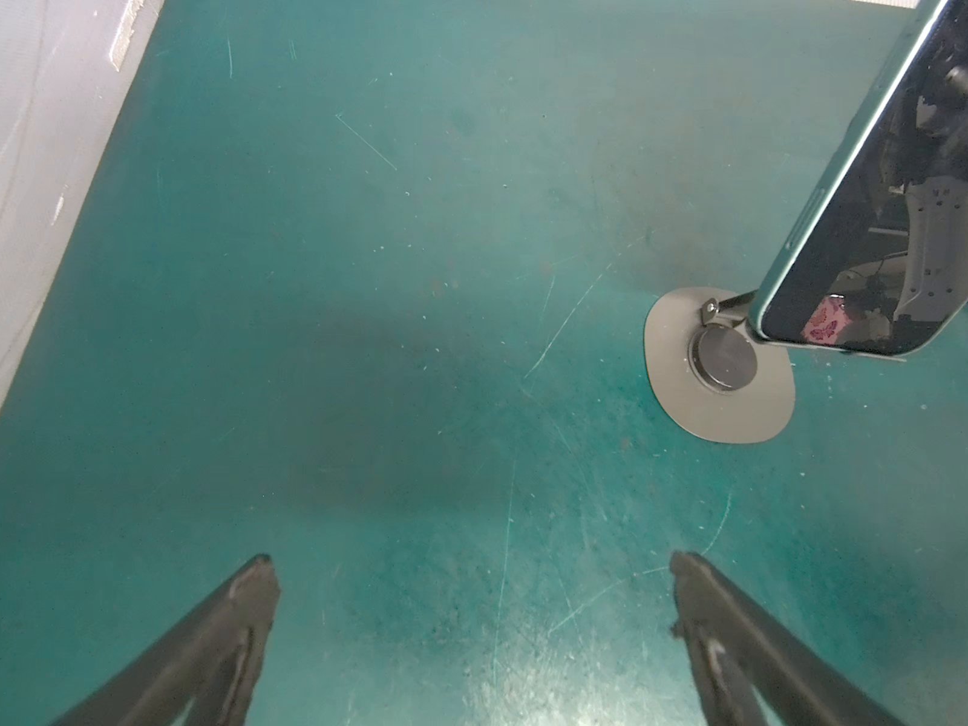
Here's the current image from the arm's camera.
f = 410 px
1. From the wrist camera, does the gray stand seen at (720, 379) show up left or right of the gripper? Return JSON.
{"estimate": "right"}
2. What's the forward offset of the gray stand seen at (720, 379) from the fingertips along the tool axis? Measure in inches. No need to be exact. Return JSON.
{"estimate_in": 5}
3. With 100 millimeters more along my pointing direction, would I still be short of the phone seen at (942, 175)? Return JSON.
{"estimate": false}
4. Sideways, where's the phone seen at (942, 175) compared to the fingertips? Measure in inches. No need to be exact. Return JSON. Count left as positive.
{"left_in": -6}
